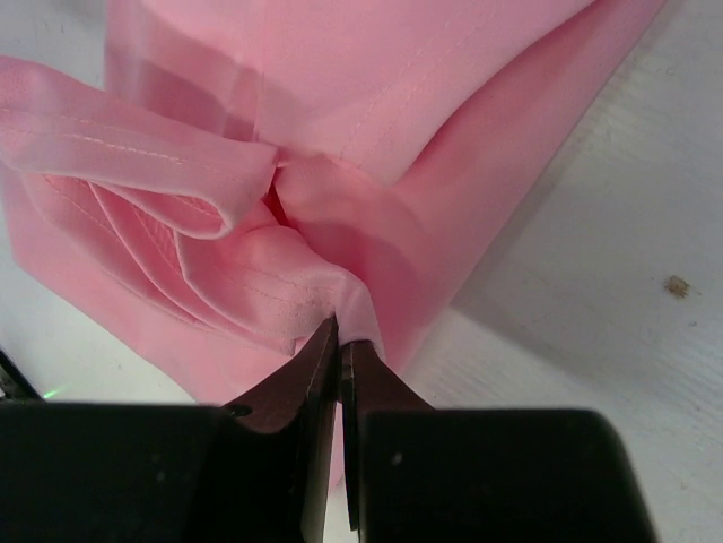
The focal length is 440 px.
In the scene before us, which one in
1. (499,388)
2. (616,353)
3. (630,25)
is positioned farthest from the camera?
(499,388)

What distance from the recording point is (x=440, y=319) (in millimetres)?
164

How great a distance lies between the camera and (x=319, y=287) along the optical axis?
144 millimetres

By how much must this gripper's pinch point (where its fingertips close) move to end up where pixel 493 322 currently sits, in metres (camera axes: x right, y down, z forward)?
(0.052, -0.001, 0.004)

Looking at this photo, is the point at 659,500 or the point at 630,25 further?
the point at 659,500

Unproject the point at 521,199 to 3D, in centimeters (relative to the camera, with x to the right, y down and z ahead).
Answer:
(4.8, -2.4, 13.2)

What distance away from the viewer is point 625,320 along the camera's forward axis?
0.421 feet

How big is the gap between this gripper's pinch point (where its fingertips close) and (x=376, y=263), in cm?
2.7

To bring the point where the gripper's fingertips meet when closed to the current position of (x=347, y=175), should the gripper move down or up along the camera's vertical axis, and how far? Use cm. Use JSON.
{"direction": "up", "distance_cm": 5.2}

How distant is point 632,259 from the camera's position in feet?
0.400

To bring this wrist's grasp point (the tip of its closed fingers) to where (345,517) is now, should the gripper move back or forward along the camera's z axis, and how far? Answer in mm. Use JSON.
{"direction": "back", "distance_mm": 78}

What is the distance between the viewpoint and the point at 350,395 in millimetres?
87

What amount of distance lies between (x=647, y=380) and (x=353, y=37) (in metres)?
0.137

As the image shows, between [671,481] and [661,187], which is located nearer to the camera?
[661,187]

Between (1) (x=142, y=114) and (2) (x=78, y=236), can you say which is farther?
(2) (x=78, y=236)

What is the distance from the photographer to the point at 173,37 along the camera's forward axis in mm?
180

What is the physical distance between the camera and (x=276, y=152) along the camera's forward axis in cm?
15.9

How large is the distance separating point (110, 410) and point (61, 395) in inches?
22.00

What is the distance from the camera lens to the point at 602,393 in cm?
13.9

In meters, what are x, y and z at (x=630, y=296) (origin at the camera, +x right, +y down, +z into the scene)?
(0.077, 0.005, 0.125)

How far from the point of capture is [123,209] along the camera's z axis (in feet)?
0.513

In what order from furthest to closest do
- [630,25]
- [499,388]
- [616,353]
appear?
[499,388], [616,353], [630,25]

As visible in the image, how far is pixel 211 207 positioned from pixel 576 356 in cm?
12.9

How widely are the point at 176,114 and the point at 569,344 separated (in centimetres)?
18.2

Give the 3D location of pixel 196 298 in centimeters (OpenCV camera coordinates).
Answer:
(-6.1, 0.7, 16.2)

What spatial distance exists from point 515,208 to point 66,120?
0.141 m

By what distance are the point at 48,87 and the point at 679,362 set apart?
0.208 meters
